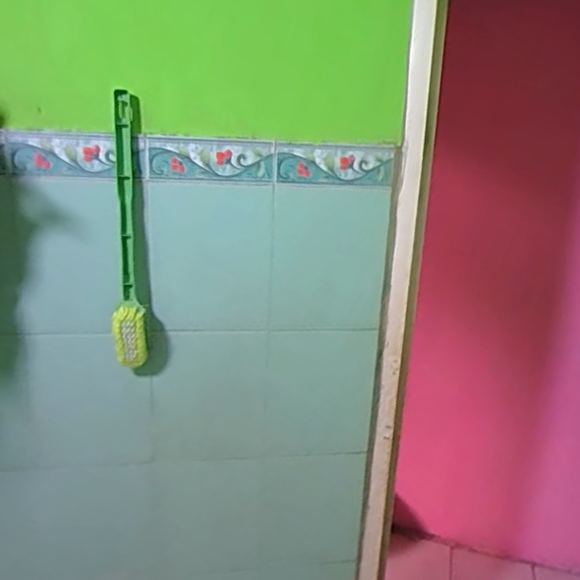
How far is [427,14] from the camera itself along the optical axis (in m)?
0.899

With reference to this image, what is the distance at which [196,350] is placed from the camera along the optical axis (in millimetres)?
1052

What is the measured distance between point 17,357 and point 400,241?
741 millimetres

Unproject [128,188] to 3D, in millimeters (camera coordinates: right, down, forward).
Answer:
(-268, -169, 928)

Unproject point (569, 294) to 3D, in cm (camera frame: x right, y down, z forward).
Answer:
(113.0, 1.8, 226.3)

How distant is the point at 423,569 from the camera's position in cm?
232.5

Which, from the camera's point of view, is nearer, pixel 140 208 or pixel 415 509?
pixel 140 208

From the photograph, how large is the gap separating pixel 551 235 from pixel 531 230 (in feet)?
0.261

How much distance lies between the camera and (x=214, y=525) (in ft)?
3.910

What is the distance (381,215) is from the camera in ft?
3.208

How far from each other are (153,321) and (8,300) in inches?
10.96

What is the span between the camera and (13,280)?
1034 mm

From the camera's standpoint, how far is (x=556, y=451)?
237.7 centimetres

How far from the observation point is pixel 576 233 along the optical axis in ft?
7.207

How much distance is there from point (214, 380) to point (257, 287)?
20.7 centimetres

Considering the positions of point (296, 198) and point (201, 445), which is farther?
point (201, 445)

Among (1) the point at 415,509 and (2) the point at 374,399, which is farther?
(1) the point at 415,509

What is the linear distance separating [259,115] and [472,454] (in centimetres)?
196.1

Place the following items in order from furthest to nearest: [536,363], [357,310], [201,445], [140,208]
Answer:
[536,363], [201,445], [357,310], [140,208]

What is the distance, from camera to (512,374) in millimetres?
2426

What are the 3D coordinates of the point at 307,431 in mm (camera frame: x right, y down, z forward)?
(34, 282, 1121)

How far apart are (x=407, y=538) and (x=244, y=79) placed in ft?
7.247

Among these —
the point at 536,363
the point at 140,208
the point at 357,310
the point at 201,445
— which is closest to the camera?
the point at 140,208
